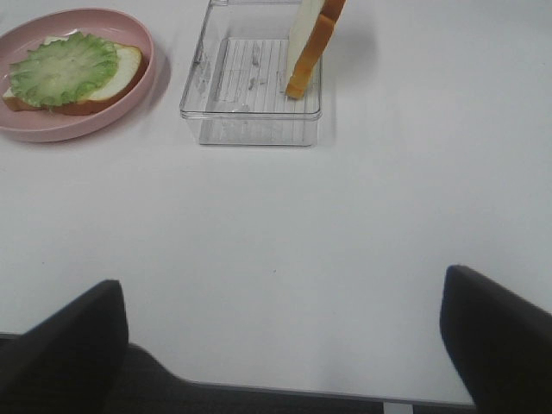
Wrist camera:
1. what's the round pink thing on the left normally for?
Serving or holding food
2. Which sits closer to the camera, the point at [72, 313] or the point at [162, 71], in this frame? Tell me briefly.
The nearer one is the point at [72, 313].
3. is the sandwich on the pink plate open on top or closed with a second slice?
It's open, with the lettuce showing on top.
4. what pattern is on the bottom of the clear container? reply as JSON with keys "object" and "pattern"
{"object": "clear container", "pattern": "parallel ridges or slats"}
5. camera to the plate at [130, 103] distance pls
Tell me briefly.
Depth: 45 centimetres.
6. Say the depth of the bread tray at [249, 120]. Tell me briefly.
It's 39 centimetres away.
